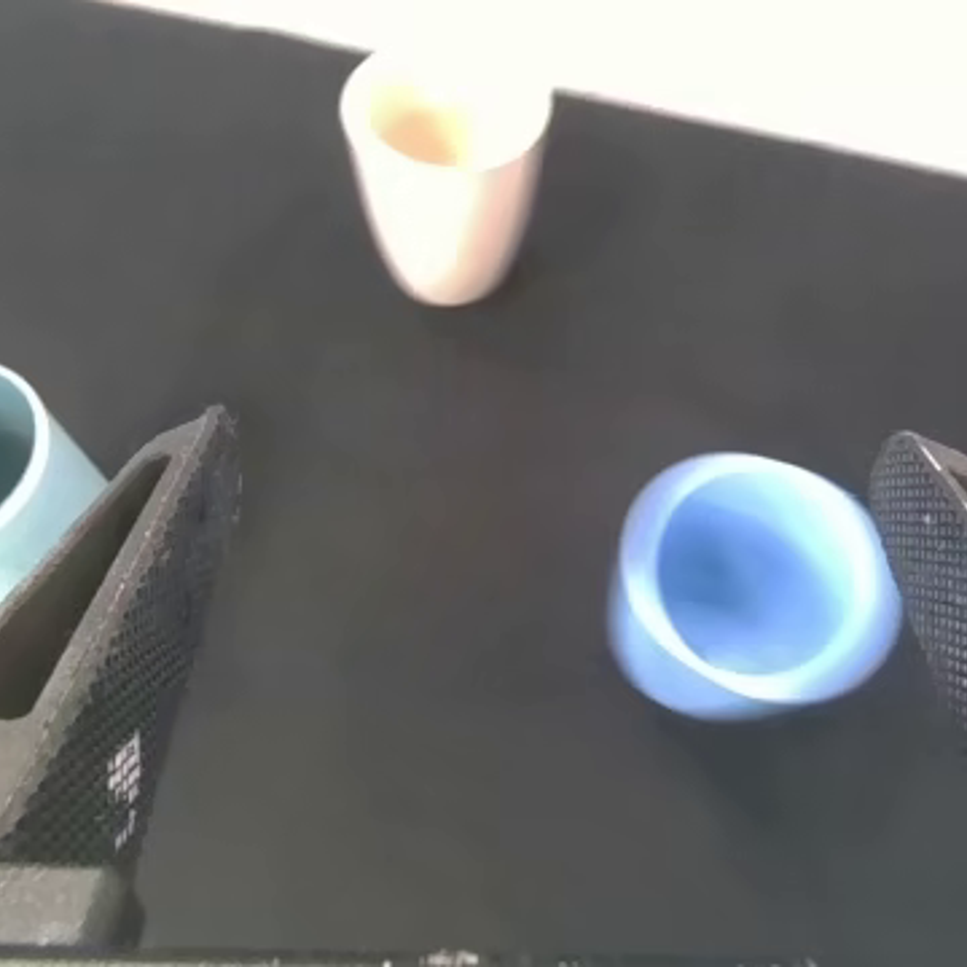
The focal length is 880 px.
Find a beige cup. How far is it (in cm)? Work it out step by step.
Location: (441, 119)
Opposite edges: (407, 290), (455, 61)
Size in the image = sqrt((455 - 407)^2 + (290 - 61)^2) = 234 px
Real size ≈ 10.1 cm
Depth = focal length * real size / size in the image = 880 * 10.1 / 234 = 38.0 cm
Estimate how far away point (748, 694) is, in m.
0.26
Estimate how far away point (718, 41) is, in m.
0.46
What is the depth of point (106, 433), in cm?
39.4
